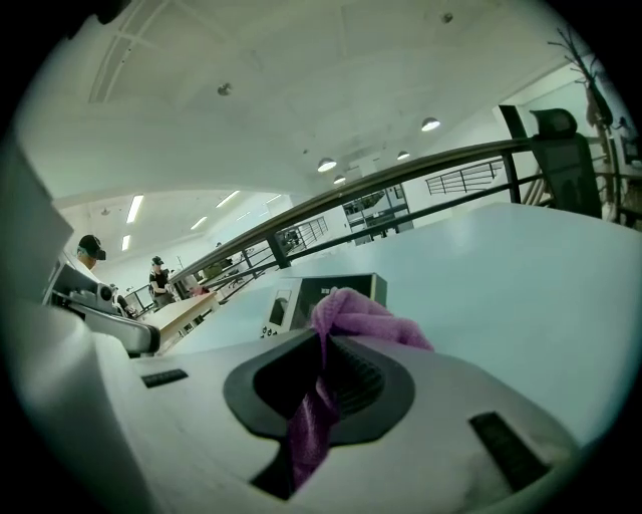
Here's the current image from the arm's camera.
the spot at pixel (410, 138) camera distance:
3.79 metres.
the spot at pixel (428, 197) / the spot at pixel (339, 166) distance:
3.66 metres.
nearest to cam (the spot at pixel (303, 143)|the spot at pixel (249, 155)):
The spot at pixel (249, 155).
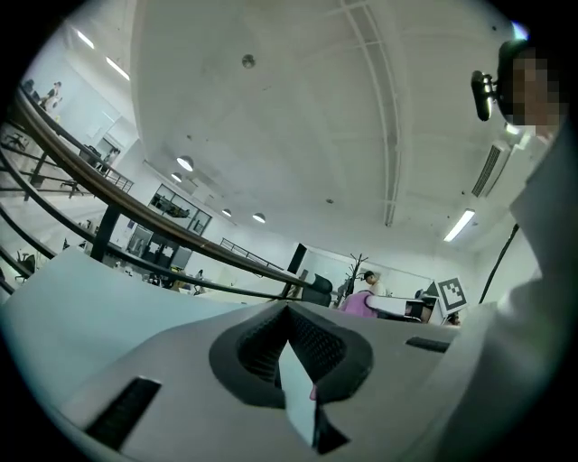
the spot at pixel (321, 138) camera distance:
2.29 metres.
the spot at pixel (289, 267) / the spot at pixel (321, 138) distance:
4.02 metres.
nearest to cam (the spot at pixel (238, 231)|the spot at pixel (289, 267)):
The spot at pixel (289, 267).
